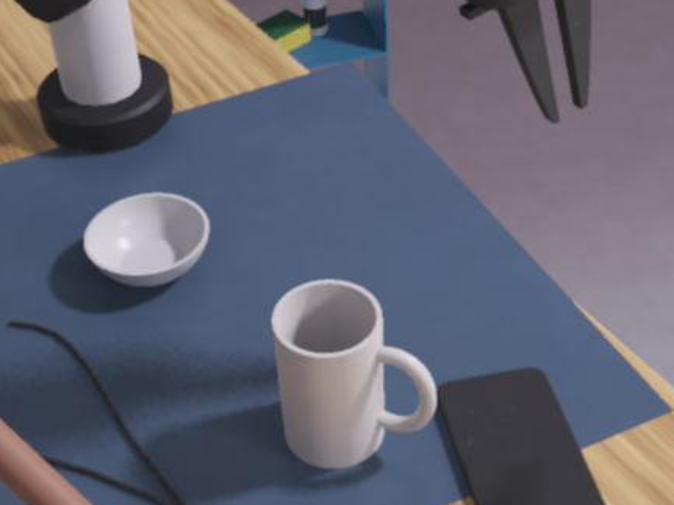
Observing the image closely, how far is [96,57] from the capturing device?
37.56 inches

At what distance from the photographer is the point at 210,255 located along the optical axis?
883mm

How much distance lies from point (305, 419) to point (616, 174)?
1.693 metres

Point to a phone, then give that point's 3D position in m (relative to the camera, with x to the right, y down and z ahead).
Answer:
(529, 477), at (0.118, 0.139, 0.704)

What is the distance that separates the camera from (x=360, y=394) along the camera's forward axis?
0.686 metres

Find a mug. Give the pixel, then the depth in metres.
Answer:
(340, 383), 0.672 metres

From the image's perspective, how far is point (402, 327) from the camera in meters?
0.816

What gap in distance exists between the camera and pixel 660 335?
76.35 inches

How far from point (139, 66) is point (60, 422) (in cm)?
39.0

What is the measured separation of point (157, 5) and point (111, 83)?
23.6cm

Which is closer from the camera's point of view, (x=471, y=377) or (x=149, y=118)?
(x=471, y=377)

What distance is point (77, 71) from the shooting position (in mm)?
963

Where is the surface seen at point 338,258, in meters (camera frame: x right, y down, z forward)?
(0.001, 0.005, 0.874)

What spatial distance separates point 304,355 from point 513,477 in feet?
0.515

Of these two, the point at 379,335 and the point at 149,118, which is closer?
the point at 379,335

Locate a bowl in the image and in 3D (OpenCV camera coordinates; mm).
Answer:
(147, 238), at (-149, -11, 894)

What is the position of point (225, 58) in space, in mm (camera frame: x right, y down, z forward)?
(-107, -187, 1099)

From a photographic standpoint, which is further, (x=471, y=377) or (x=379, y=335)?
(x=471, y=377)

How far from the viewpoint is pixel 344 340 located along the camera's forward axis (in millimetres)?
734

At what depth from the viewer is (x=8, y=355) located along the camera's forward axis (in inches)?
31.92
